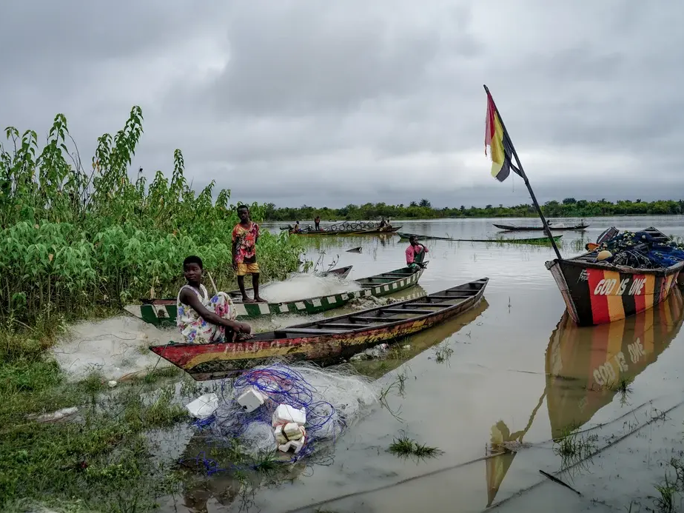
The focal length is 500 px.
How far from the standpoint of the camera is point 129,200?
9.02m

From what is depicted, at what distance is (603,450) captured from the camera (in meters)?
4.05

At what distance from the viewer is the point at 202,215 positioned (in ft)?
37.1

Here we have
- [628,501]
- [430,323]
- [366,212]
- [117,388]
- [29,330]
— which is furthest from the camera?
[366,212]

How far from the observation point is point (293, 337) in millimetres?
5790

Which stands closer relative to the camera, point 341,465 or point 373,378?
point 341,465

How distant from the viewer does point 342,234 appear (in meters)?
33.7

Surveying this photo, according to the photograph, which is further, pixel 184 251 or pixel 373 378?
pixel 184 251

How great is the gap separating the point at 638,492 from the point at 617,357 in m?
3.90

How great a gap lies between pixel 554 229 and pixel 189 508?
1369 inches

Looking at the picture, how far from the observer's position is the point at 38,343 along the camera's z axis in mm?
6019

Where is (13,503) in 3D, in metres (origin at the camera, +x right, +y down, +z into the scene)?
(-2.00, 1.50, 3.01)

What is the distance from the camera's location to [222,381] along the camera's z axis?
17.4ft

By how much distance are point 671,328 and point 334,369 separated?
6266 millimetres

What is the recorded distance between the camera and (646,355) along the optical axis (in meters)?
7.05

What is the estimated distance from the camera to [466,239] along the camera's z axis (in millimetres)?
28862

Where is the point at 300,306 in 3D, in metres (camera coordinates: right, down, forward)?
(-0.71, 0.85, 8.57)

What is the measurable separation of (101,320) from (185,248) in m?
1.98

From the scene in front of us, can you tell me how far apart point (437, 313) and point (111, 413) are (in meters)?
4.96

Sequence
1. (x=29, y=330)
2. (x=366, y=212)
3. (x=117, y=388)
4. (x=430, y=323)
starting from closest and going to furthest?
(x=117, y=388), (x=29, y=330), (x=430, y=323), (x=366, y=212)

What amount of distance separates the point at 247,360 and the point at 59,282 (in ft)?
11.1

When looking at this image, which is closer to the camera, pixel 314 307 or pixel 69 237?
pixel 69 237

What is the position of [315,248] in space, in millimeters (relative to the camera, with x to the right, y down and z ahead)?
(-1259, -385, 23847)
